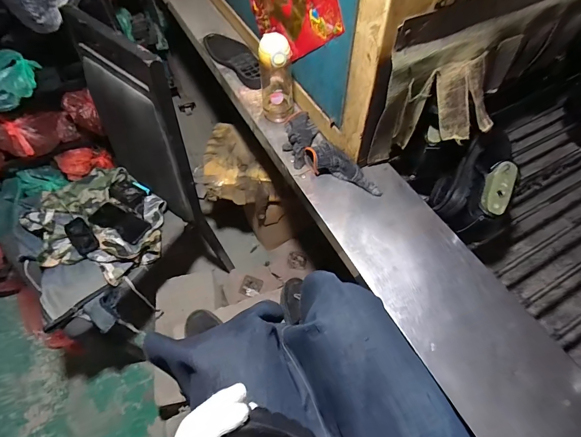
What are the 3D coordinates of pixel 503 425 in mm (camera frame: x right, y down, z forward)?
(310, 301, 472)

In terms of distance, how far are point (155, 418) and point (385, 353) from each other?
3.289ft

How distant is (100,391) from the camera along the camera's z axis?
1136mm

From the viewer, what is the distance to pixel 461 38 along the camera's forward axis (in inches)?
21.13

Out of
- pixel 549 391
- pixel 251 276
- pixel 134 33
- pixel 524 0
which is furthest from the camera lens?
pixel 134 33

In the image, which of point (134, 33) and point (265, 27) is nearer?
point (265, 27)

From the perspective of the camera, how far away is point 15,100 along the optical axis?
1068mm

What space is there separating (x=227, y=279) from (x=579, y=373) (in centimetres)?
105.3

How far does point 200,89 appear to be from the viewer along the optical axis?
208.2 cm

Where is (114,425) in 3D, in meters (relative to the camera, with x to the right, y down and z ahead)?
(-0.584, 0.689, 1.079)

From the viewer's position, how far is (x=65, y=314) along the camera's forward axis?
802 mm

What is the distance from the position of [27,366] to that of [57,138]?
865 millimetres

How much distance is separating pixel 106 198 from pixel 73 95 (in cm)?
46.5

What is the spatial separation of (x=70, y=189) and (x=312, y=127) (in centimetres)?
74.7

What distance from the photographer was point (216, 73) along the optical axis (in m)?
0.957

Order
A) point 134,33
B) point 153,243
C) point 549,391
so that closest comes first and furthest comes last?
point 549,391
point 153,243
point 134,33

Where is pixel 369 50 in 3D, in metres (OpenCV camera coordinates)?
(0.122, -0.258, 0.498)

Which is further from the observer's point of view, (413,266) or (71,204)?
(71,204)

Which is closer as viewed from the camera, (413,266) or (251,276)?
(413,266)

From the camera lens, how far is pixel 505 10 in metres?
0.548

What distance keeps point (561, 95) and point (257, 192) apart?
0.913 m

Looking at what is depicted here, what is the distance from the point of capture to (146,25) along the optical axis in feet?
5.339

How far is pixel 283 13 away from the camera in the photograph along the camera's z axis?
0.704 m
